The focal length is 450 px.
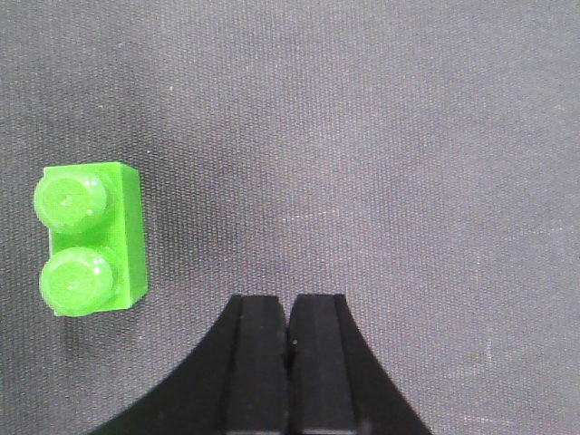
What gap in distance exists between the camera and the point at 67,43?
0.721 ft

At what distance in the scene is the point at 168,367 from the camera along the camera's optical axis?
0.22 m

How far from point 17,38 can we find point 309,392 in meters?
0.22

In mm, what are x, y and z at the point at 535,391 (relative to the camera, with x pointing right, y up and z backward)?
(135, -102, -237)

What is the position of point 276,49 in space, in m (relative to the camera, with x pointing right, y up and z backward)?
(-0.001, 0.075, -0.227)

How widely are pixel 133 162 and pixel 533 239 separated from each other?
0.689 ft

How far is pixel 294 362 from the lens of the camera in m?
0.08

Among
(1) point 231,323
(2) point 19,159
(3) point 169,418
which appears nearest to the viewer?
(3) point 169,418

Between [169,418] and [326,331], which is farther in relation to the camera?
[326,331]

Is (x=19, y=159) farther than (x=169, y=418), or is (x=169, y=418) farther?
(x=19, y=159)

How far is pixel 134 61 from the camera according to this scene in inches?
8.80

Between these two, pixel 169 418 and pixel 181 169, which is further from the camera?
pixel 181 169

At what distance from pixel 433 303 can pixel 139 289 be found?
14.7 centimetres

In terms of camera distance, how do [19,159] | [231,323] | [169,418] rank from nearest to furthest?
[169,418] < [231,323] < [19,159]

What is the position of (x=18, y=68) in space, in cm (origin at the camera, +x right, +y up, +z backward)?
(-12.5, 6.2, -21.7)

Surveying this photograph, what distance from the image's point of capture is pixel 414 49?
0.23 meters

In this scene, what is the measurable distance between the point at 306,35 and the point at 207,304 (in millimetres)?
145

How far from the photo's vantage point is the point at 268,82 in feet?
0.75

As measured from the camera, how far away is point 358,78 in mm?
230

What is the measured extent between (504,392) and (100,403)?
20.5 cm

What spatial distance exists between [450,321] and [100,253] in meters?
0.17

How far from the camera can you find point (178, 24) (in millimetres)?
224

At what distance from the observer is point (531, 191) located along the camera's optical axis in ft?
0.78
